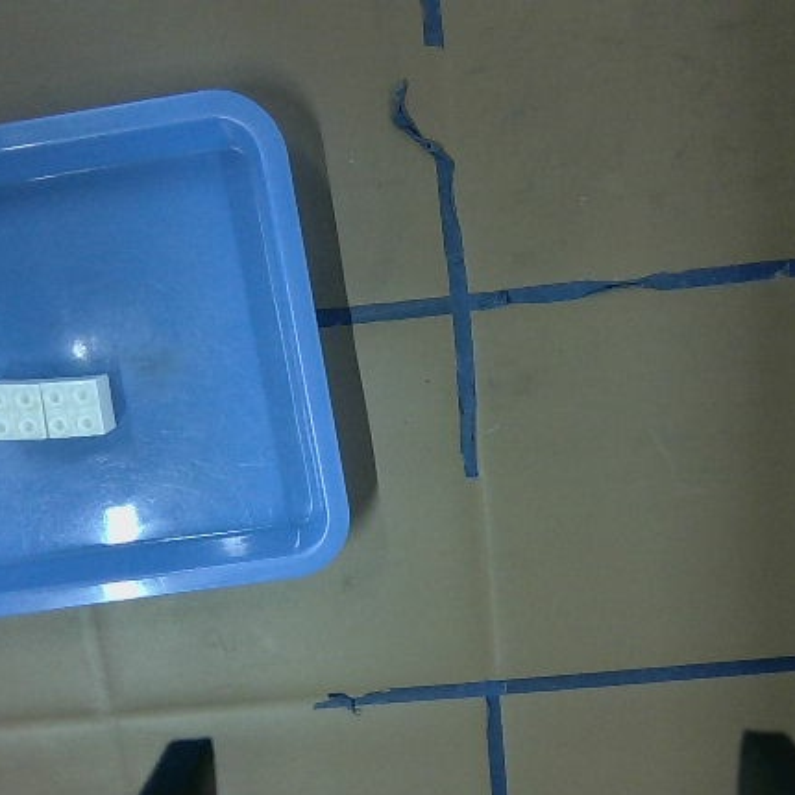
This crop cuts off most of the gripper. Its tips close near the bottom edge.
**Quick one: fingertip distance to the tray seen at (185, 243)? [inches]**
The separation between the fingertips and the tray seen at (185, 243) measures 15.1 inches.

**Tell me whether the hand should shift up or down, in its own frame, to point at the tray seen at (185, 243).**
In the gripper's own frame, the vertical direction toward the tray seen at (185, 243) is up.

